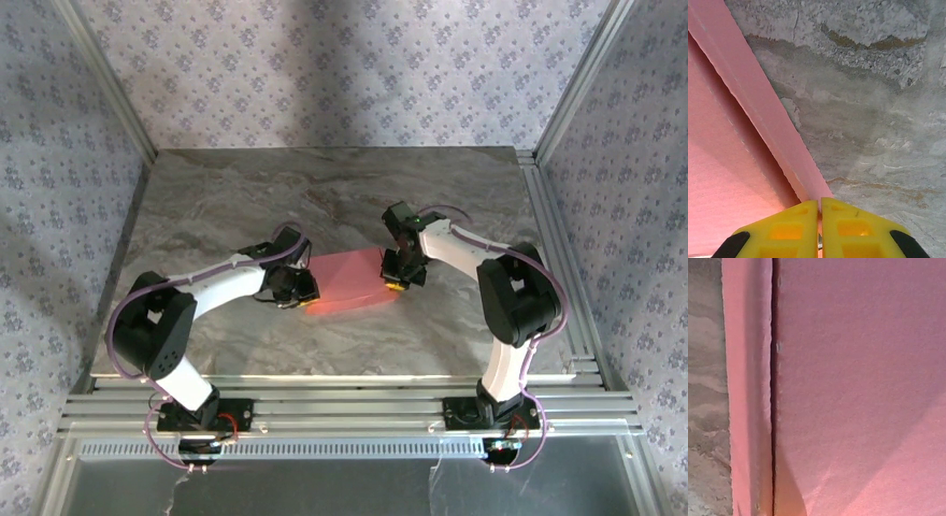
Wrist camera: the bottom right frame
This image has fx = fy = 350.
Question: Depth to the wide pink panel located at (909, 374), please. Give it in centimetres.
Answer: 11.1 centimetres.

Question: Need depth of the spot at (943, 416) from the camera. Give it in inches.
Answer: 5.1 inches.

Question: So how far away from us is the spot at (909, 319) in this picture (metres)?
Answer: 0.101 metres.

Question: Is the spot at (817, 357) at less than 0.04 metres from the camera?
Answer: No.

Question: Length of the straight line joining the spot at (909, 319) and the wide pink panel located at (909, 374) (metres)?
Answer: 0.018 metres.

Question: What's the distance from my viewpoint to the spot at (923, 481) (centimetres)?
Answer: 14.0 centimetres.

